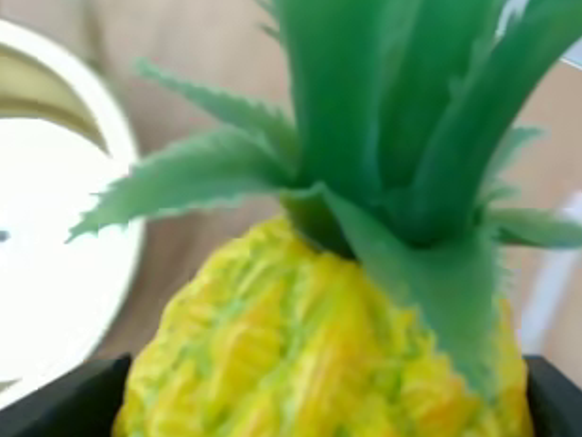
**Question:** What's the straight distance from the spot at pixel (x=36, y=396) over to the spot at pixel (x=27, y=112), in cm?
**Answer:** approx 26.1cm

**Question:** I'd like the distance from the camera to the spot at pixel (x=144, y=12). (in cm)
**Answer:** Maybe 37.9cm.

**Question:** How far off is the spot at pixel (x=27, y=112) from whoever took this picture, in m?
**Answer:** The spot at pixel (x=27, y=112) sits about 0.343m away.

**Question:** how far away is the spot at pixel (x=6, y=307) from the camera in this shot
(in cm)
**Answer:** I'd say 34.5cm.

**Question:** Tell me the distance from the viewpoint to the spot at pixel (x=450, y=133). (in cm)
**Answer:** It's 9.3cm away.

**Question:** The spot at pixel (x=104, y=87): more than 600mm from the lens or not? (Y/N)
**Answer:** N

